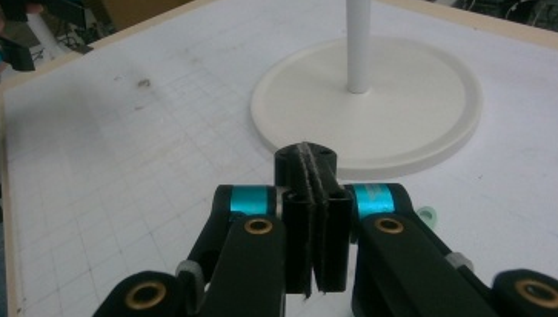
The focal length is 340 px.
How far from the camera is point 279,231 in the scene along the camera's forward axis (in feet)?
0.21

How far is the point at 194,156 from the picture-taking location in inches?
12.00

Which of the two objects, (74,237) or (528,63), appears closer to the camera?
(74,237)

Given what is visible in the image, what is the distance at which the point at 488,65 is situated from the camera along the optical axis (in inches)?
13.05

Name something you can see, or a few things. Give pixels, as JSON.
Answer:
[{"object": "teal handle", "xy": [428, 219]}]

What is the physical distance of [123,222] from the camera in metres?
0.26

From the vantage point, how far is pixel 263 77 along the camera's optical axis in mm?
360

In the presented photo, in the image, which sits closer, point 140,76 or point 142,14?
point 140,76

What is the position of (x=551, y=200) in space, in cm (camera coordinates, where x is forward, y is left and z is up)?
(22.0, -17.5, -2.7)

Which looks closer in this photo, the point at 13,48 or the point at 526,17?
the point at 13,48

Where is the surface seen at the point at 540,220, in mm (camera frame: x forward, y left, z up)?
(211, -162, -39)

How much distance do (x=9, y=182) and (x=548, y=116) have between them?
488mm

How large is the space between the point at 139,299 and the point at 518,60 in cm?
39.4

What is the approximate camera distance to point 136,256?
238 millimetres

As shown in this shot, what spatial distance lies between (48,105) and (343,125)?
38.1 cm

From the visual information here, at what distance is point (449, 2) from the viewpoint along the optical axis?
1500 millimetres

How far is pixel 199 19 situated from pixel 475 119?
0.44 meters

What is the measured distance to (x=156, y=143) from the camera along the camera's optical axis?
0.33 metres
